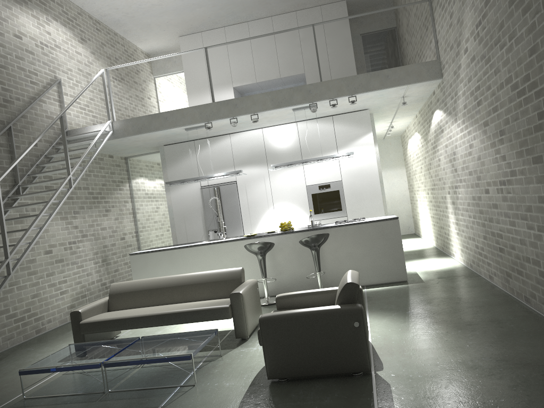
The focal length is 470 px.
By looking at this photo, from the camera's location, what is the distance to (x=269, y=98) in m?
7.79

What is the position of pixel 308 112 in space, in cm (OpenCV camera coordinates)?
(66, -165, 849)

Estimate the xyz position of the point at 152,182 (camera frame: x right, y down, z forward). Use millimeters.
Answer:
(-2651, -478, 10471)

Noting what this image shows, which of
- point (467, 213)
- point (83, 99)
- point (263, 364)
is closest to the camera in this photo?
point (263, 364)

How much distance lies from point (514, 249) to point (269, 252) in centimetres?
356

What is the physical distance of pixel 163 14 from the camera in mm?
10486

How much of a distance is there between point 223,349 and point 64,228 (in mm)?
4502

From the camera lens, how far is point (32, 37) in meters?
7.93

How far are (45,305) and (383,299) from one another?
5.11 metres

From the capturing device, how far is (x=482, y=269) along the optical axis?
6.62m

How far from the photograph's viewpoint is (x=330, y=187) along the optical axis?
9127 mm

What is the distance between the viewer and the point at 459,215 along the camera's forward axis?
7.57 meters

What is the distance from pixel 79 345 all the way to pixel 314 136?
19.1ft

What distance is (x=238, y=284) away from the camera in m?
5.75

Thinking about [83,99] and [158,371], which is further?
[83,99]

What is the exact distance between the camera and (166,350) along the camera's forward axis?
420 centimetres

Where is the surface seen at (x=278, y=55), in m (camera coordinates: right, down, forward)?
(0.15, -3.60, 11.41)

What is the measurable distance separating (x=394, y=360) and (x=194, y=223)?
6395 millimetres

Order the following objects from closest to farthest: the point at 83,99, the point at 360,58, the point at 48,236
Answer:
the point at 48,236 → the point at 83,99 → the point at 360,58

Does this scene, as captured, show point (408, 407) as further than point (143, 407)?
No

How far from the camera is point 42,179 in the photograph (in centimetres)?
766

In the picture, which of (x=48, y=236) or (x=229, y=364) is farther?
(x=48, y=236)

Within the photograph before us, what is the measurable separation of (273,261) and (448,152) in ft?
11.0
